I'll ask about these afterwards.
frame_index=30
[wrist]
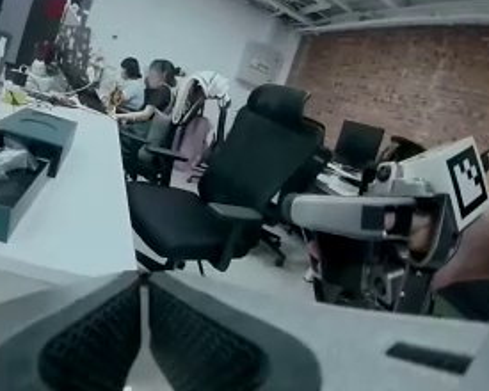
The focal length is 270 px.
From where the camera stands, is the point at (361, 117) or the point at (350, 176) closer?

the point at (350, 176)

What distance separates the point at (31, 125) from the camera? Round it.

0.4 meters

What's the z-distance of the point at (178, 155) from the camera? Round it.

1.3 meters

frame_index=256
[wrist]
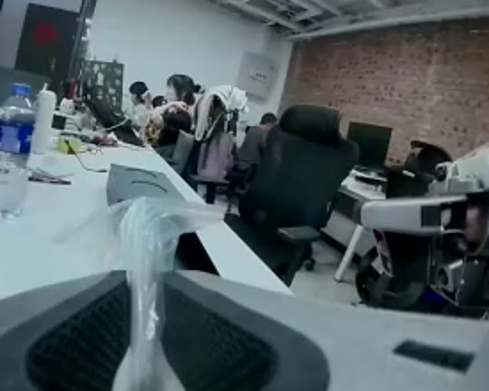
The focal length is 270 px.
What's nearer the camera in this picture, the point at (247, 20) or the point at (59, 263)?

the point at (59, 263)

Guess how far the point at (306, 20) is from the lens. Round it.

3.8 meters

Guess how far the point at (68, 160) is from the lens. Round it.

0.7 meters

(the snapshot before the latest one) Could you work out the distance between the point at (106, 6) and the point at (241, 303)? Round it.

4.0 meters

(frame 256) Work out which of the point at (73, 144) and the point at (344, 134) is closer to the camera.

the point at (73, 144)

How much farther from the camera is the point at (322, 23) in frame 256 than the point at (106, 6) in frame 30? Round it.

1.0 meters

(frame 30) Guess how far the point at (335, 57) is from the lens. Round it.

3.5 meters

